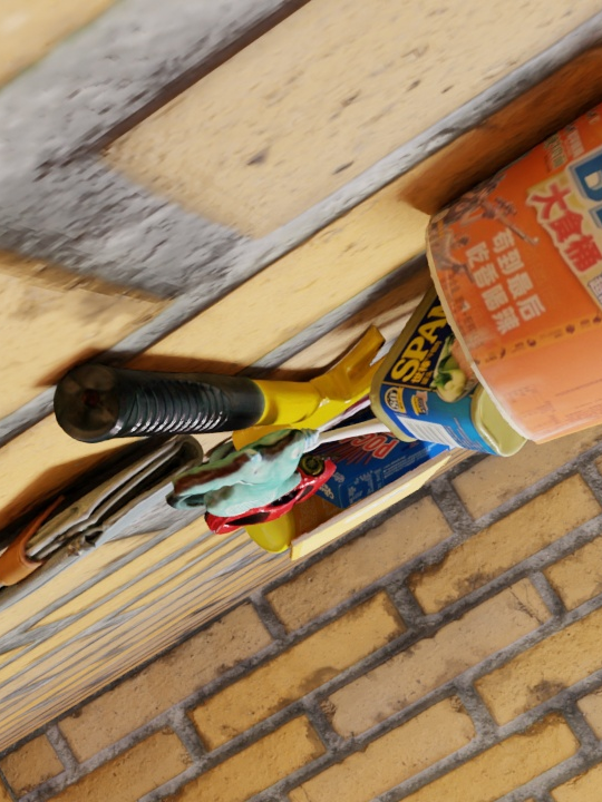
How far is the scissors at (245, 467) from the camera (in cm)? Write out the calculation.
Edges: (170, 495), (321, 442)
Physical size parallel to the image plane ≈ 12.3 cm
Size in the image = √((321 − 170)² + (495 − 442)²) = 160 px
Focal length ≈ 1020 px
Distance = focal length × physical size / size in the image = 1020 × 12.3 / 160 = 78.4 cm
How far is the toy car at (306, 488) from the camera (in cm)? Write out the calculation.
Edges: (211, 531), (333, 462)
Physical size parallel to the image plane ≈ 10.5 cm
Size in the image = √((333 − 211)² + (531 − 462)²) = 140 px
Distance = focal length × physical size / size in the image = 1020 × 10.5 / 140 = 76.5 cm
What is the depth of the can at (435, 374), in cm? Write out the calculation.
Edges: (425, 294), (520, 449)
Physical size parallel to the image plane ≈ 10.5 cm
Size in the image = √((520 − 425)² + (449 − 294)²) = 182 px
Distance = focal length × physical size / size in the image = 1020 × 10.5 / 182 = 58.8 cm
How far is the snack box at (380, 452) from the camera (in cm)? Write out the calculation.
Edges: (336, 507), (442, 444)
Physical size parallel to the image plane ≈ 10.9 cm
Size in the image = √((442 − 336)² + (507 − 444)²) = 123 px
Distance = focal length × physical size / size in the image = 1020 × 10.9 / 123 = 90.4 cm
